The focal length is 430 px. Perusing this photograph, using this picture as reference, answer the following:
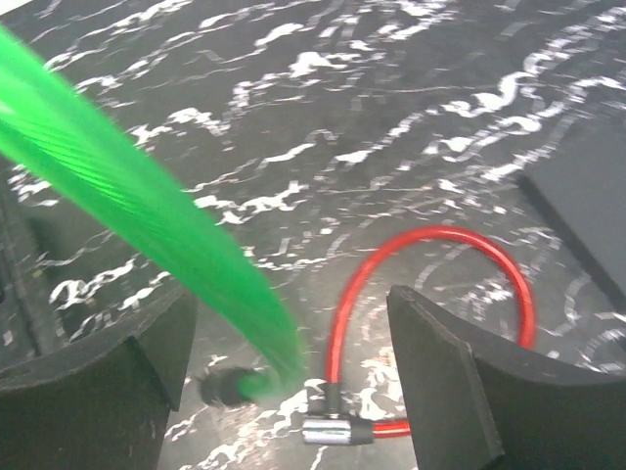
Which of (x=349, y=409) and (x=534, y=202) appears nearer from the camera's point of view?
(x=349, y=409)

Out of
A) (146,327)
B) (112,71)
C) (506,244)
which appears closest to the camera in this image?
(146,327)

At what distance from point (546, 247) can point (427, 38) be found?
0.259 metres

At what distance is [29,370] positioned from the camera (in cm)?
7.0

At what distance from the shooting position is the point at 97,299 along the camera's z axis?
42.1 centimetres

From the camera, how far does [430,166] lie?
0.441 m

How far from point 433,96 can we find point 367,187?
127 millimetres

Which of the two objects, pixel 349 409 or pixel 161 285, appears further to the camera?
pixel 161 285

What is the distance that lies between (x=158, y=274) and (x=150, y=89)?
0.216 m

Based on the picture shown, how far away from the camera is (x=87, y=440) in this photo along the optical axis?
76 mm

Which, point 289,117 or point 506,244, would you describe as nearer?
point 506,244

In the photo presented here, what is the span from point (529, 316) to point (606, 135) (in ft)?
0.631

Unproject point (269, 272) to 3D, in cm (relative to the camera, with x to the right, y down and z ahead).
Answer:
(-4.4, 3.7, 41.9)

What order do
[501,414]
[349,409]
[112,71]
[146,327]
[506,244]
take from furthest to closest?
[112,71]
[506,244]
[349,409]
[146,327]
[501,414]

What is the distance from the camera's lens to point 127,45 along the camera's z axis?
1.626ft

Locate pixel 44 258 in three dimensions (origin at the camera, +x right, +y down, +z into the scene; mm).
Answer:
(-284, 25, 434)

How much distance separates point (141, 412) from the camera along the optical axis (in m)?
0.100

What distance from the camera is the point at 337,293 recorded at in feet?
1.353

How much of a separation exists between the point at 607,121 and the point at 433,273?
24.5cm

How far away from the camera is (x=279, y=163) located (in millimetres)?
449

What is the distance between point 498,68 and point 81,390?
1.660ft

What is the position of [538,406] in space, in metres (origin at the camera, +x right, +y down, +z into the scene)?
(0.033, 0.025, 0.062)

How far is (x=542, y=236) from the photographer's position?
418 millimetres
